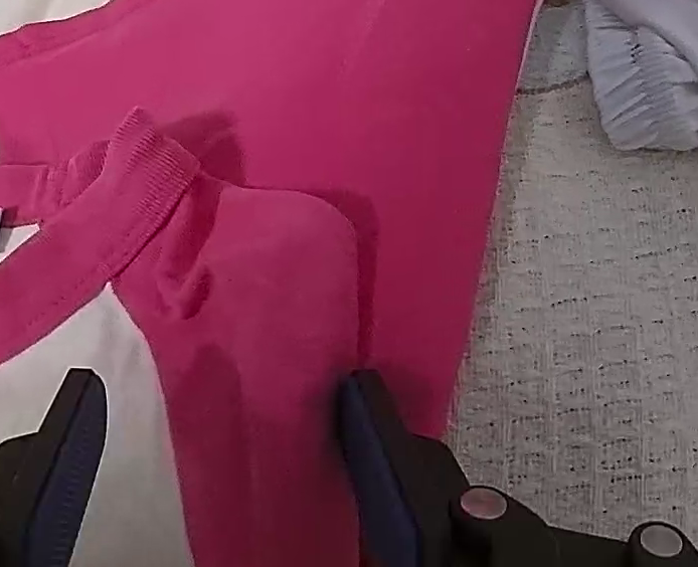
Input: For this image, is the camera closer to the white textured blanket at (x=680, y=379) or not, when compared with the pink sleeve at (x=329, y=77)?
Output: Yes.
Input: Pick the nearer of pixel (x=566, y=229) and pixel (x=267, y=125).
Output: pixel (x=566, y=229)
Input: camera to pixel (x=313, y=301) distance pls
I need it in millimeters. Just the number.
Output: 128
